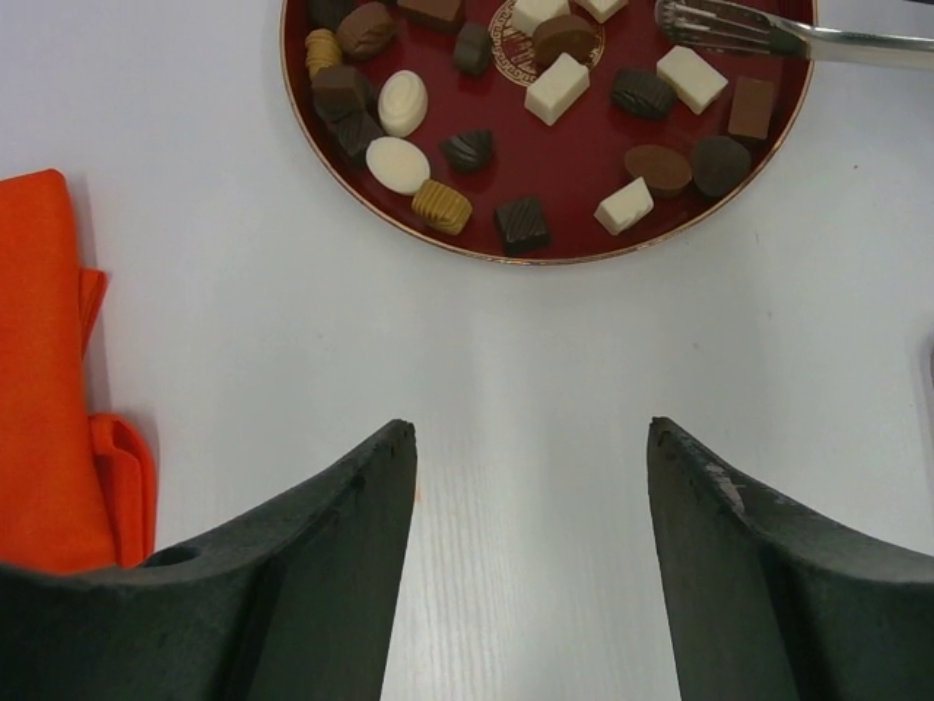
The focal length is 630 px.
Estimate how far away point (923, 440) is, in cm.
32.2
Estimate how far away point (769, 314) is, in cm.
33.8
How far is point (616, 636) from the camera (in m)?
0.31
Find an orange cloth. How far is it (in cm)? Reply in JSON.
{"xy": [31, 473], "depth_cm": 31.5}
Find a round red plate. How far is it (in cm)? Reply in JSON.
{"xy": [556, 164], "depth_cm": 35.6}
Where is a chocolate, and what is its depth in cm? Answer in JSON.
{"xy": [466, 149], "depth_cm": 33.7}
